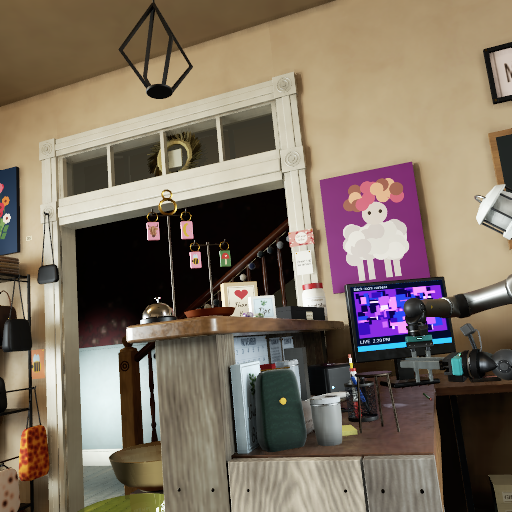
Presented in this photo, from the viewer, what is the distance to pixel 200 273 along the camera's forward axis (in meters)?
5.329

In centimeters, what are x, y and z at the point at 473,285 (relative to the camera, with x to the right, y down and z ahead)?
(107.8, 14.6, 243.7)

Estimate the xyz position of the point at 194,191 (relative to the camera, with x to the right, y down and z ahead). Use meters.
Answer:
(-0.378, -0.396, 3.020)

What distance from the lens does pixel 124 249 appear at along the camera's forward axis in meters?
5.703

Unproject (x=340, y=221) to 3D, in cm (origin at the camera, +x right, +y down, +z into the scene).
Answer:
(46.0, -18.8, 267.6)

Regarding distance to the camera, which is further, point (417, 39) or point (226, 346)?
point (417, 39)

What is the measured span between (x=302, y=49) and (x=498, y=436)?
233.0 centimetres

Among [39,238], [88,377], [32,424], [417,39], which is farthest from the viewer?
[88,377]

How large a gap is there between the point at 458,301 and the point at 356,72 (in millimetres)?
1589

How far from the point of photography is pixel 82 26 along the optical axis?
290.3 centimetres

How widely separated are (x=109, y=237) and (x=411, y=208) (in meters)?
4.114

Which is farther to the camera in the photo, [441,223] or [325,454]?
[441,223]

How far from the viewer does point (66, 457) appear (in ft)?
10.200

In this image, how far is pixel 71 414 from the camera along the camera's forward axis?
3.192 metres

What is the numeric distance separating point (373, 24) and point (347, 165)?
32.59 inches

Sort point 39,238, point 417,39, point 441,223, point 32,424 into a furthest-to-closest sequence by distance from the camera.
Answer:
point 39,238 → point 32,424 → point 417,39 → point 441,223

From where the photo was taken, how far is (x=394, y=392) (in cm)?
184.9

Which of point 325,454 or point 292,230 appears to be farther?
point 292,230

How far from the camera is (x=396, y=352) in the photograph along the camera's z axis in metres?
2.057

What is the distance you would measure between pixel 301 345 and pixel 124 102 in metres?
2.111

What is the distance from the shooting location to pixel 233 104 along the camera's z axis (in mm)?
3004

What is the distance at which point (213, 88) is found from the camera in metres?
3.095

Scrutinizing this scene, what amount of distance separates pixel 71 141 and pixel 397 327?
2.532 m
